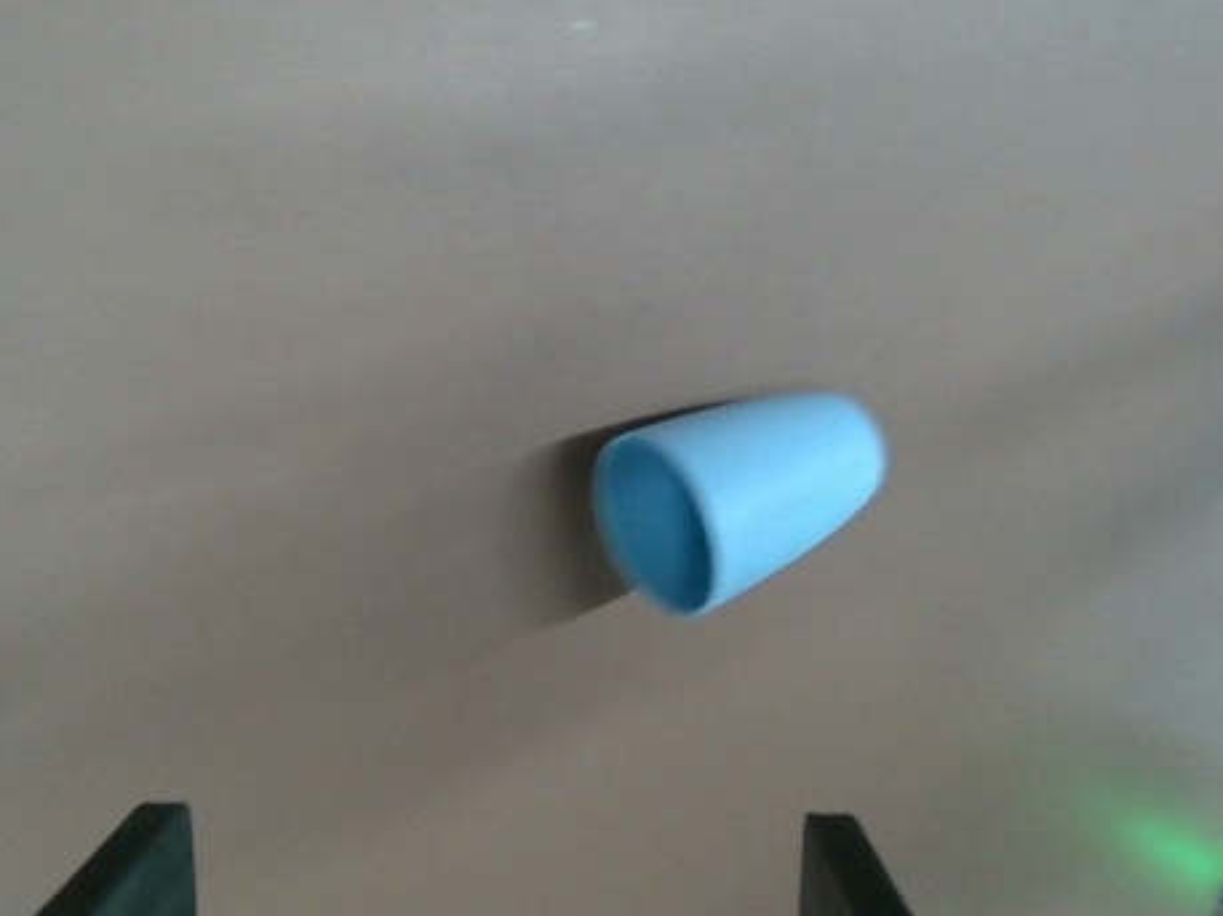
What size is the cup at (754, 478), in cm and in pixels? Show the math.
Physical size ~ 12.6 cm
Edge pixels: (607, 552), (872, 419)
Size in the image = sqrt((872 - 607)**2 + (552 - 419)**2) = 297 px
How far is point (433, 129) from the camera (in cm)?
37.3
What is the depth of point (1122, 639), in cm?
64.6
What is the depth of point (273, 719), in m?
0.396
